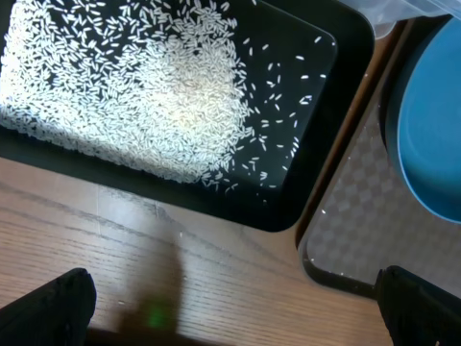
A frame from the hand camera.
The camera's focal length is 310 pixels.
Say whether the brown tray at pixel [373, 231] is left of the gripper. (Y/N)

N

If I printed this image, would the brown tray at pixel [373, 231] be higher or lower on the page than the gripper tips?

In the image, the brown tray at pixel [373, 231] appears higher than the gripper tips.

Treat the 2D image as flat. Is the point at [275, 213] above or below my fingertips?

In the 2D image, the point at [275, 213] is above the fingertips.

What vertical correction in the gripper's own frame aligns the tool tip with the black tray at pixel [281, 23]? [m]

It's 0.070 m up.

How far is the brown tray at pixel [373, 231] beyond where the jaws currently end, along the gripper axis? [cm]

Around 20.4 cm to go.

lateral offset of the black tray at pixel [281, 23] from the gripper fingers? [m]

0.040 m right.

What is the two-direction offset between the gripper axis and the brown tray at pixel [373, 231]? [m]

The gripper should go 0.151 m right and 0.131 m down.

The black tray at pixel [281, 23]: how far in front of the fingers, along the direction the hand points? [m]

0.217 m from the fingertips.

